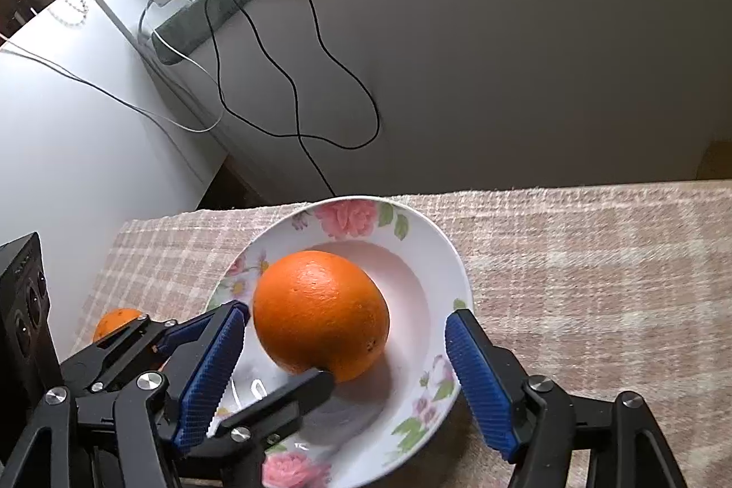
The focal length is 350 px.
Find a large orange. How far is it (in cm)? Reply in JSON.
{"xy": [318, 313], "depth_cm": 14.2}
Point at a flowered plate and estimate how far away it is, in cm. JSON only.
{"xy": [378, 417], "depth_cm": 15.2}
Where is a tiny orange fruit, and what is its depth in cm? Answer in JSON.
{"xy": [115, 318], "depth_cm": 24.9}
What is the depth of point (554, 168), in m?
0.50
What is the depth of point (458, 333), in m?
0.10
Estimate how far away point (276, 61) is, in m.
0.48
